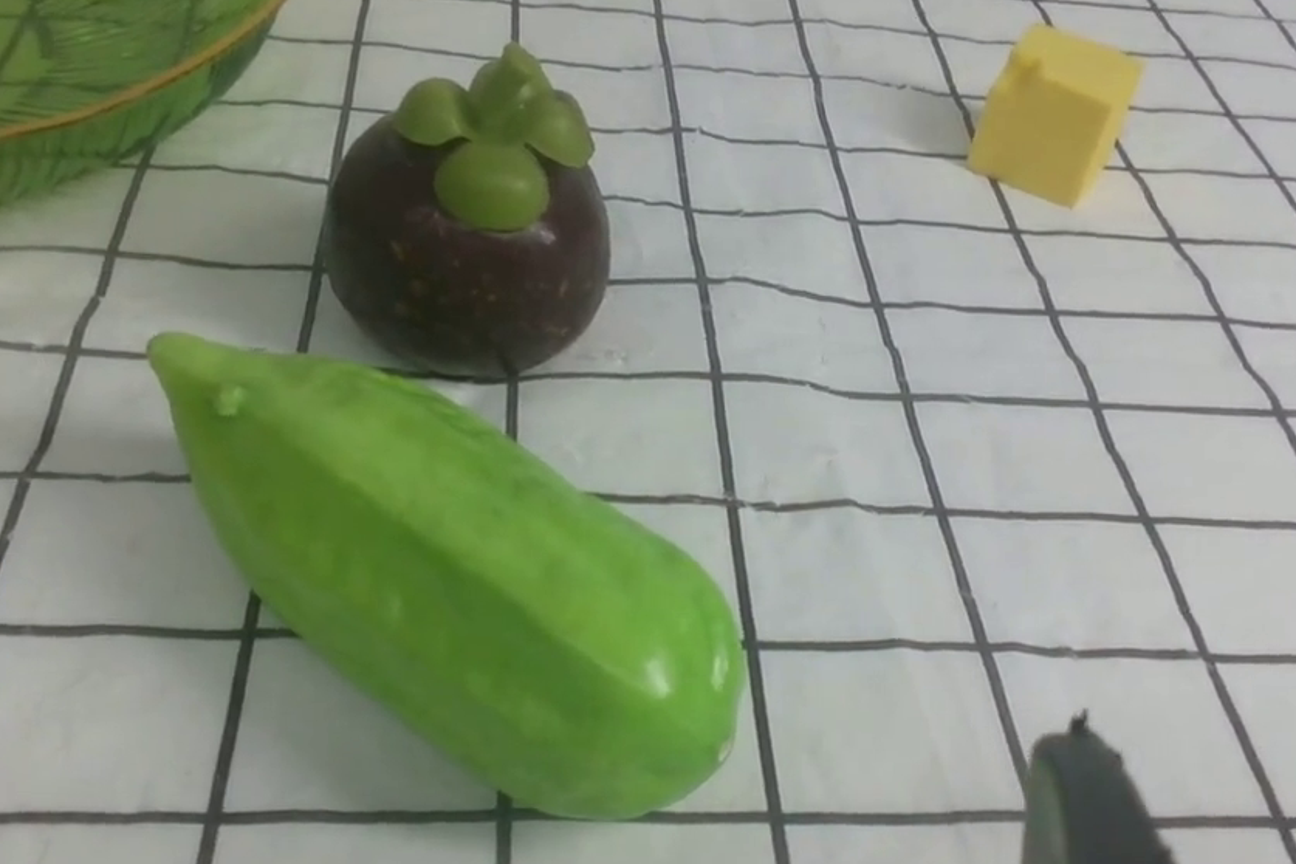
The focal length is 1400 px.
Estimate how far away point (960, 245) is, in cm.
40.4
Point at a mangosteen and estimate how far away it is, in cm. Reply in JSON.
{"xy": [468, 225], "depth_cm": 30.1}
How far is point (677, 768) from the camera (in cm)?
22.3
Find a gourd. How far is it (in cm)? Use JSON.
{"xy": [449, 582], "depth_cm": 22.4}
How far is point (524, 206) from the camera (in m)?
0.303
